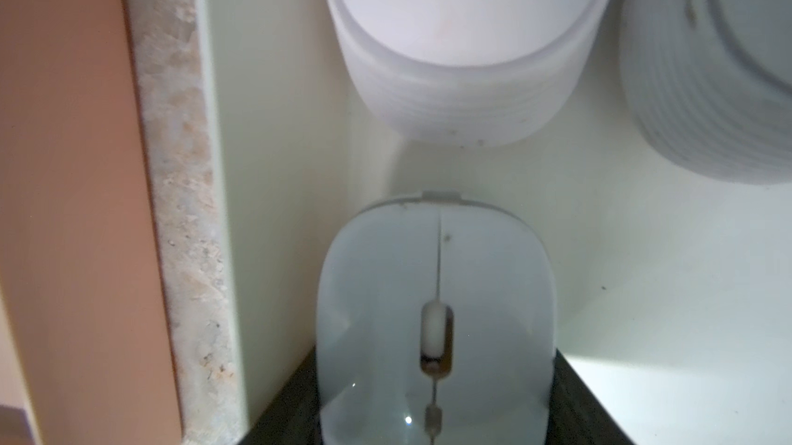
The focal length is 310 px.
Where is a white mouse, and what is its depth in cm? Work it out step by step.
Location: (436, 386)
Endpoints: (316, 326), (554, 326)
Apparent size = 554 − 316 = 238 px
Real size ≈ 5.6 cm
Distance from the camera = focal length × real size / apparent size = 310 × 5.6 / 238 = 7.3 cm
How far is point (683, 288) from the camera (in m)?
0.093
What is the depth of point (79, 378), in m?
0.091
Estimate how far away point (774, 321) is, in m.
0.091
